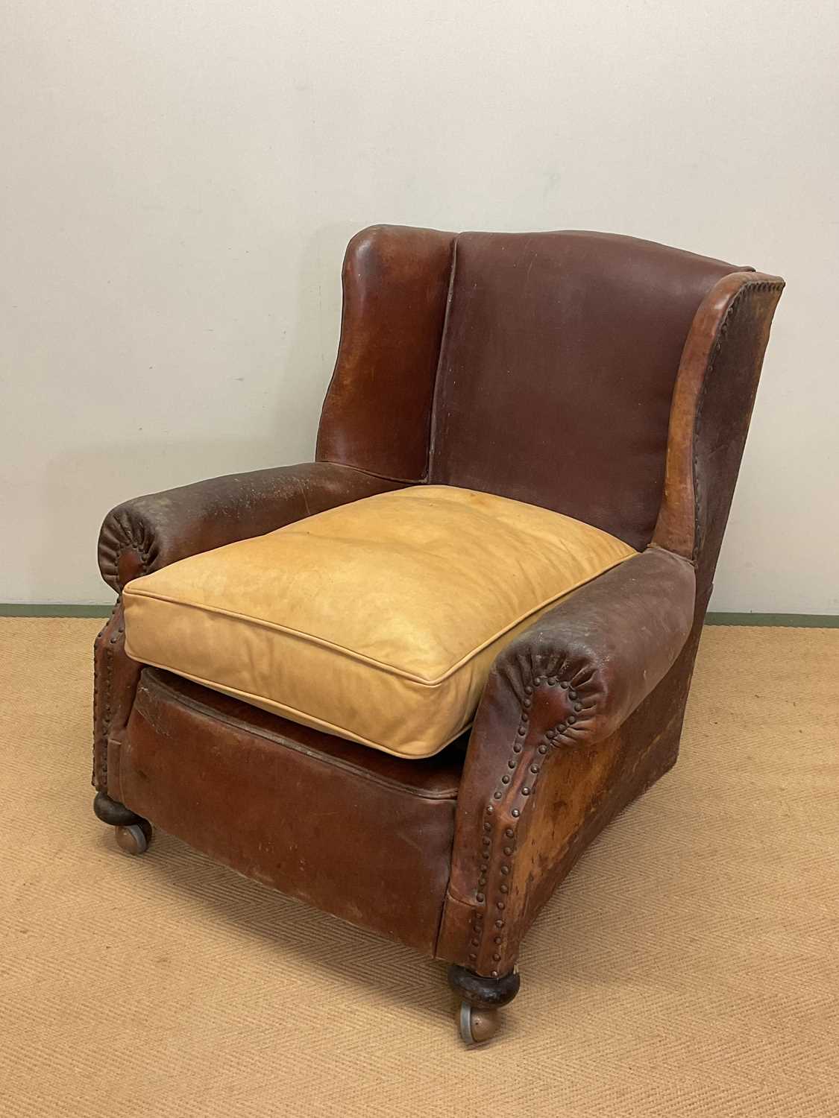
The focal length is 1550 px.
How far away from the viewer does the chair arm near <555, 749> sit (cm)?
It's 185.2 centimetres away.

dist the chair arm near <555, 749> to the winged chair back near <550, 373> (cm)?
Roughly 75.7 centimetres in a straight line.

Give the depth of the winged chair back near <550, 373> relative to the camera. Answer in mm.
2406 millimetres from the camera.

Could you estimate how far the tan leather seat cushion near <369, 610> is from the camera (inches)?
The tan leather seat cushion near <369, 610> sits about 75.5 inches away.

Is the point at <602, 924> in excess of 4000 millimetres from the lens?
no

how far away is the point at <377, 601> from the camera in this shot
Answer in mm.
Around 1931 millimetres.

